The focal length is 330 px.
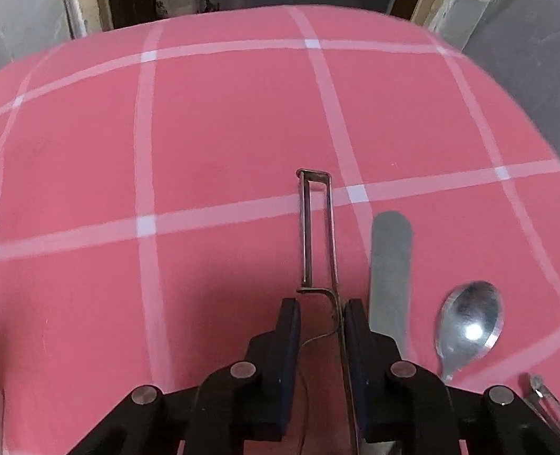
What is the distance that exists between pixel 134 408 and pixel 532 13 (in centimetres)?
79.8

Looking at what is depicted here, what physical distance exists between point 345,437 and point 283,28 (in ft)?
0.780

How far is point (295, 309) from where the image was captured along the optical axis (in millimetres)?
114

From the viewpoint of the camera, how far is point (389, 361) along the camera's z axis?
0.085 meters

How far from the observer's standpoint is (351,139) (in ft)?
0.550

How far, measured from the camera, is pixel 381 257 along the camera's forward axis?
14.7cm

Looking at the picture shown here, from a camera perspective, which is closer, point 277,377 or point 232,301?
point 277,377

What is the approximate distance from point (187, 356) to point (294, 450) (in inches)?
2.28

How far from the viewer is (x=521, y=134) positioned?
7.28 inches

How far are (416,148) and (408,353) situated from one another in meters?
0.112

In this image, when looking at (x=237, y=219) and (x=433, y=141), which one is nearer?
(x=237, y=219)

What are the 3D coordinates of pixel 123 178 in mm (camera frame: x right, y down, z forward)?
(-80, -24, 149)

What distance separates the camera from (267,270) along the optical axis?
14.1 cm

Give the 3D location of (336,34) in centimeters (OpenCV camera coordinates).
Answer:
(3.6, -13.5, 19.5)

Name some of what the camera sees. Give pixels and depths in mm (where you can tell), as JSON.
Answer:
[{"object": "pink checked table", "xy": [168, 173], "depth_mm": 152}, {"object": "thin wire peeler", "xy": [318, 227]}]

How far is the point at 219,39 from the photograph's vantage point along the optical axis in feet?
0.598

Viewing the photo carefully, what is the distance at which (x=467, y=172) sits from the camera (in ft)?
0.550

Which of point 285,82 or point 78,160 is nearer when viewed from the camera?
point 78,160
